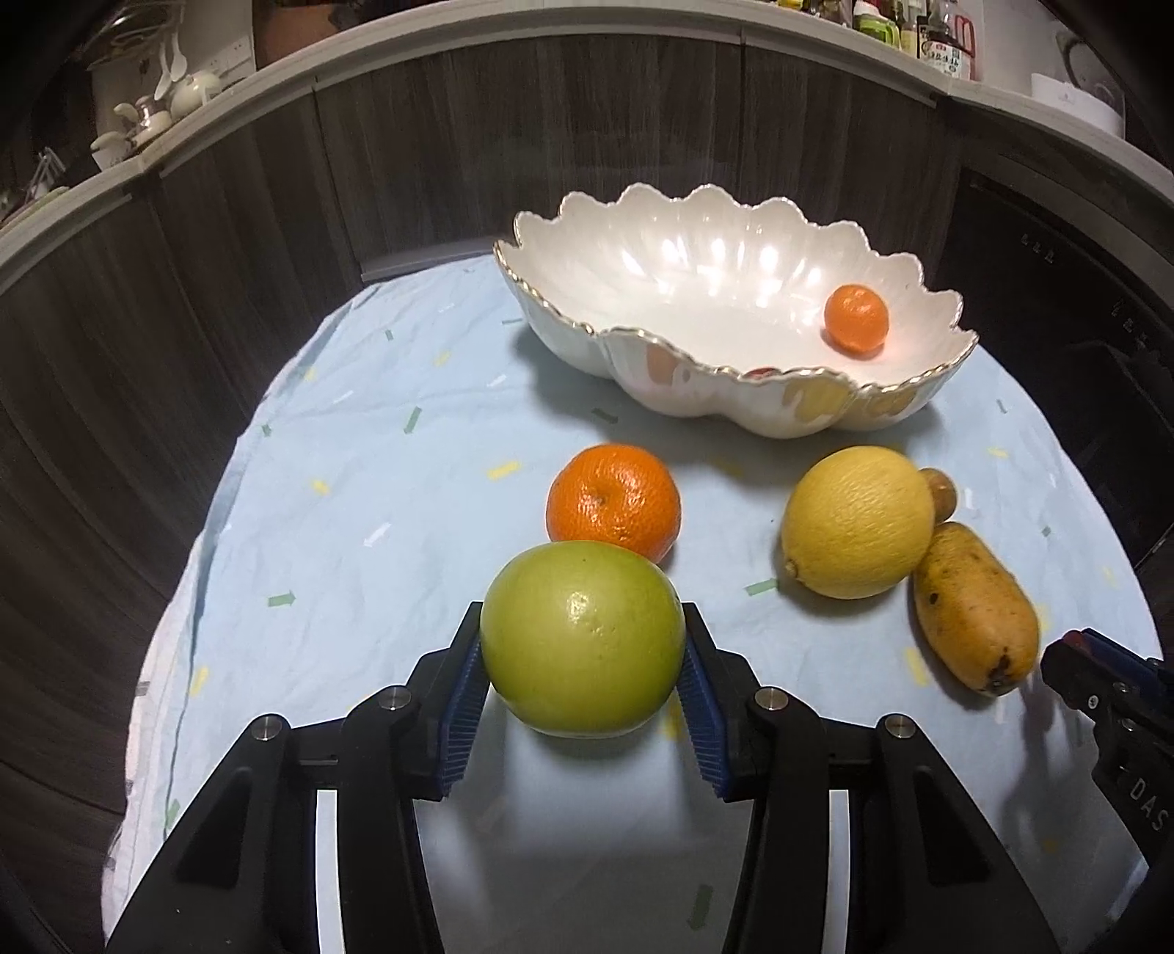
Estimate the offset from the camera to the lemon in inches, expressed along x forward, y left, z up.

4.7, -3.4, -0.3

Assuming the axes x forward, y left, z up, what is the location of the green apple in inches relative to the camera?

3.2, 0.0, -0.9

